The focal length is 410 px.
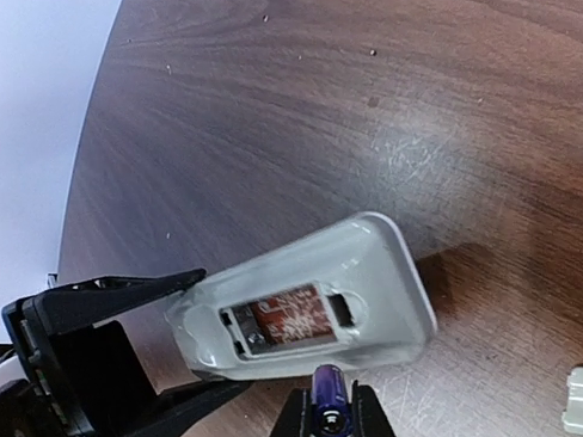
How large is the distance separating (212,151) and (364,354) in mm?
185

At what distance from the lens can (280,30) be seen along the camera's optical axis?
8.91 inches

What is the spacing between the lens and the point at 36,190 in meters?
0.57

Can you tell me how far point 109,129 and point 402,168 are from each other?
394mm

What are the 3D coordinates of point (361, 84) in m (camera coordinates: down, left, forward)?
(-0.062, -0.032, 0.180)

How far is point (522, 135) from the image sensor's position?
125 mm

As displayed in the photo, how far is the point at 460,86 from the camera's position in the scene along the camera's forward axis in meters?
0.14

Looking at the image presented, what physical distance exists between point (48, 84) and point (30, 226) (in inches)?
9.36

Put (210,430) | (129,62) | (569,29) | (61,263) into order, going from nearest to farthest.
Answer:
(569,29) < (210,430) < (129,62) < (61,263)

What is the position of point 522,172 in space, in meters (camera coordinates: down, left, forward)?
(-0.015, -0.080, 0.125)

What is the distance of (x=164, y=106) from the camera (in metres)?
0.33

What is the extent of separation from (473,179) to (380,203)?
0.04 meters

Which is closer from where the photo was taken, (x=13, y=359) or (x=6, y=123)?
(x=13, y=359)

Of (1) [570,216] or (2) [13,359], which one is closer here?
(1) [570,216]

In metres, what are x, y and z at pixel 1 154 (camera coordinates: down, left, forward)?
(-0.090, 0.456, 0.519)

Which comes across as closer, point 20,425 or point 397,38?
point 20,425

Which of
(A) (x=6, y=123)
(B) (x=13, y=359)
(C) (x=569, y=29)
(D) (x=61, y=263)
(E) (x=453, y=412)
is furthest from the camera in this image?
(D) (x=61, y=263)

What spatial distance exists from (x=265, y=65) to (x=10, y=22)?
1.638ft

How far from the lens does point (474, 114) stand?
0.456 feet

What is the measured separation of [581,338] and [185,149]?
27.2cm

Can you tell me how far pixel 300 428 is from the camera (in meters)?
0.07

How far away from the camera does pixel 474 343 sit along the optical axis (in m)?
0.13

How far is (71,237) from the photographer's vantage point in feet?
1.77
